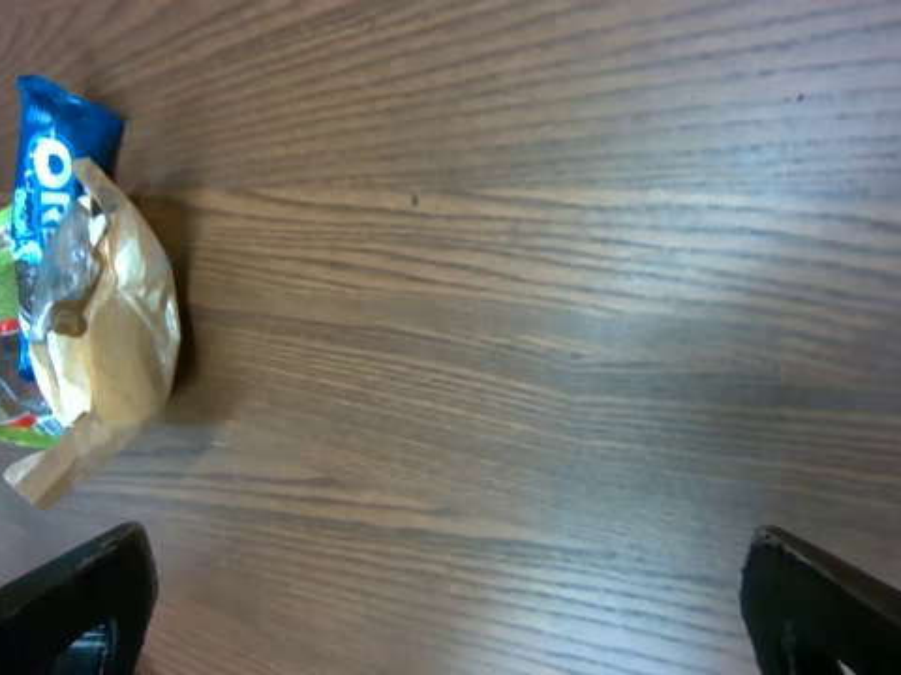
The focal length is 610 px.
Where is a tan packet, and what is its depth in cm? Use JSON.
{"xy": [106, 355], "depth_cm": 33.8}
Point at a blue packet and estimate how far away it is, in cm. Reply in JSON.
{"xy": [72, 128], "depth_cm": 37.7}
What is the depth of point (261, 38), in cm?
33.9
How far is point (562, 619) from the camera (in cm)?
29.9
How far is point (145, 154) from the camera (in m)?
0.393
